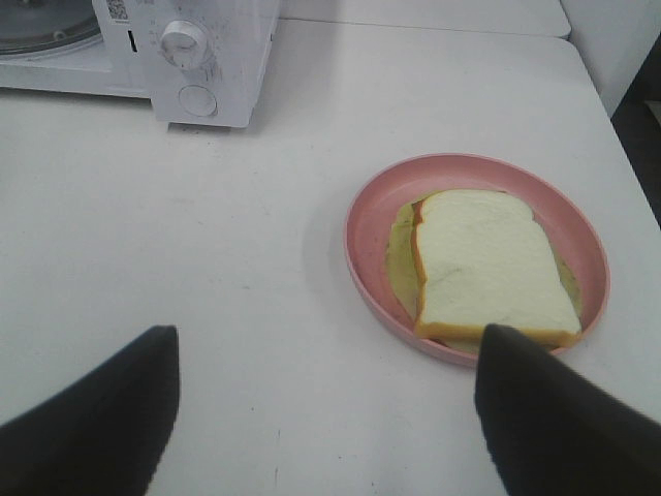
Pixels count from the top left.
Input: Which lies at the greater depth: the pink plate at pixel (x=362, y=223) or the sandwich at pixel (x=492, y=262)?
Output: The pink plate.
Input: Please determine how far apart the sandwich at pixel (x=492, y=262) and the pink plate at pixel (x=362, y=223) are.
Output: Approx. 11.9 centimetres.
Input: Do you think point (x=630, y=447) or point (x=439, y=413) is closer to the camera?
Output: Point (x=630, y=447).
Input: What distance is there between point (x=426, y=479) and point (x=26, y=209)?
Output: Approx. 39.9 centimetres.
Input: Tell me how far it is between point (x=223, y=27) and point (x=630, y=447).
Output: Approx. 43.5 centimetres.
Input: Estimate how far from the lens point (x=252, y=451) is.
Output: Approx. 33.9 centimetres.
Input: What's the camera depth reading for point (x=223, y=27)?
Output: Approx. 43.5 centimetres.
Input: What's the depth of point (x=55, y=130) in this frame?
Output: Approx. 53.1 centimetres.
